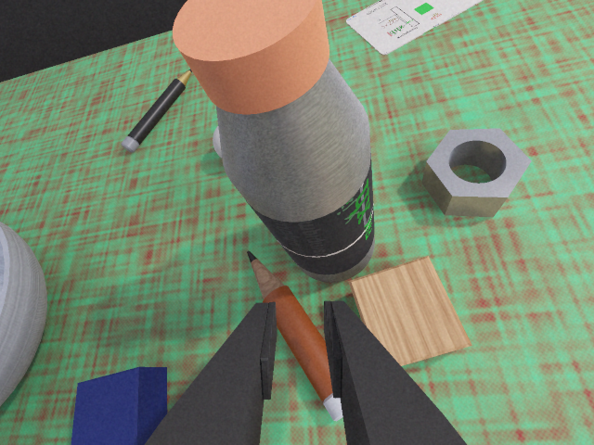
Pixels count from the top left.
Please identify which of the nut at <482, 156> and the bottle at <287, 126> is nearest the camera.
the bottle
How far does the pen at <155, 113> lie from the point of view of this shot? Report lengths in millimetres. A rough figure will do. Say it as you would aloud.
two hundred thirty-nine millimetres
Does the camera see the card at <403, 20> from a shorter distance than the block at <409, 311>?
no
